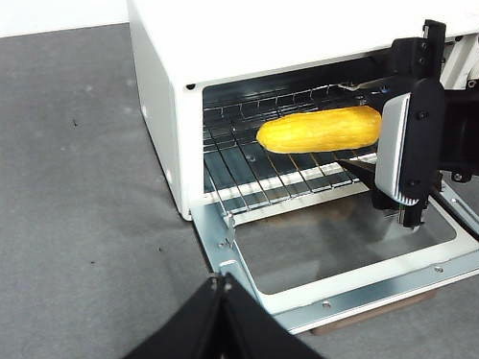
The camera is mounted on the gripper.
Prompt: Along the gripper's pointing direction, how far is the fingertip plane from the glossy yellow corn cob seen at (347, 127) (m)? Use a full sentence.
Response: The axial distance from the jaws to the glossy yellow corn cob seen at (347, 127) is 0.322 m.

